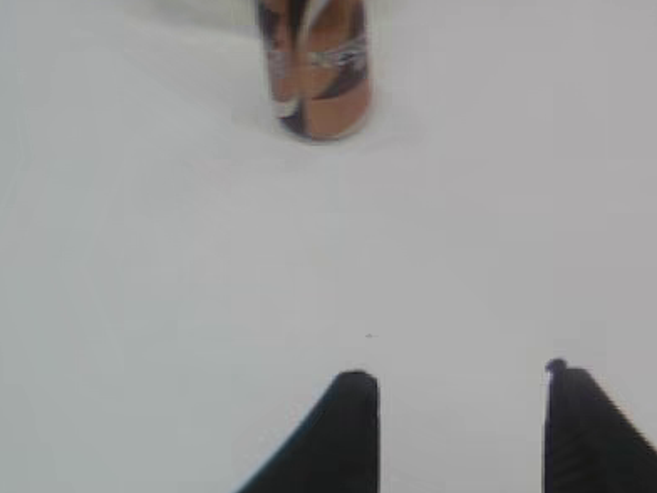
The camera is separated from the bottle by 15.9 in.
From the hand's current position, the bottle is to the left.
Aiming the end effector at the bottle requires, in the camera image, a move up.
